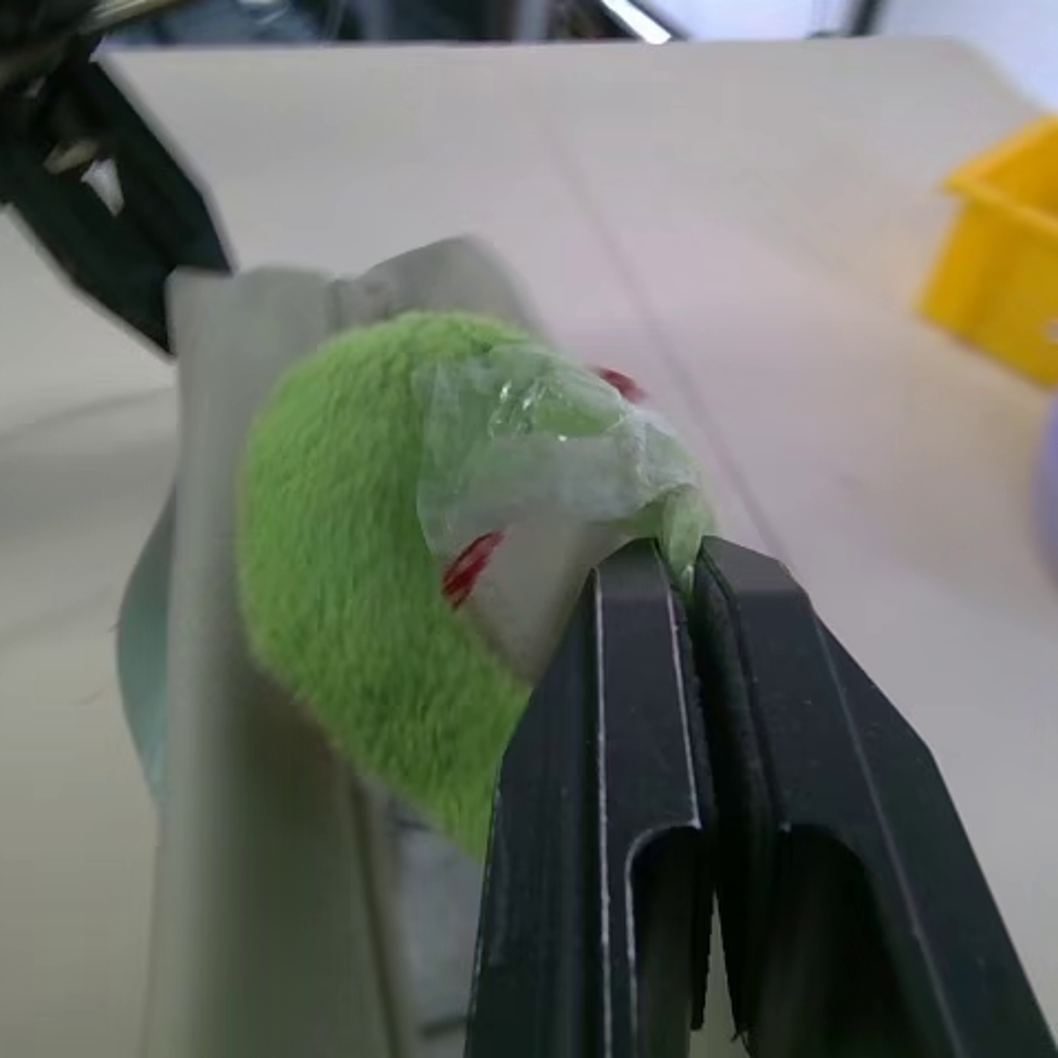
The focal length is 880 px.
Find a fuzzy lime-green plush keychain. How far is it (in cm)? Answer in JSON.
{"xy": [430, 428], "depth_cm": 10.6}
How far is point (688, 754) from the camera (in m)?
0.062
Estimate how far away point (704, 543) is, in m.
0.097
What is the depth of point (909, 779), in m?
0.061
